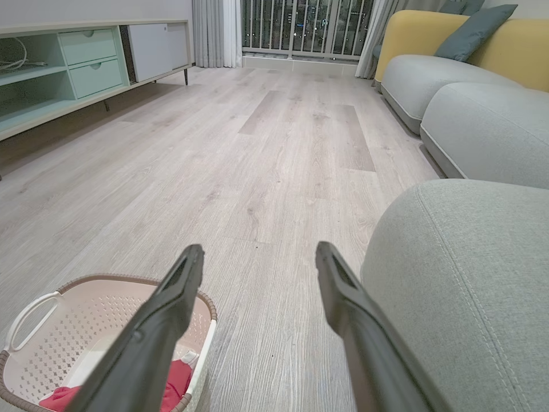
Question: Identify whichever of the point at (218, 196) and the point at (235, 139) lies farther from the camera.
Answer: The point at (235, 139).

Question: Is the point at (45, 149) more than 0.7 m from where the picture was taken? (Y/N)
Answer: Y.

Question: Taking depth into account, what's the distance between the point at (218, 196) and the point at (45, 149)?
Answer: 1.01 m.

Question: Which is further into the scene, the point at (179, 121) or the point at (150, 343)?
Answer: The point at (179, 121).

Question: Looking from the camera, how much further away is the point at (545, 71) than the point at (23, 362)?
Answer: 1.18 m.

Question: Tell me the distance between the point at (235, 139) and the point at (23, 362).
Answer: 1.38 m.

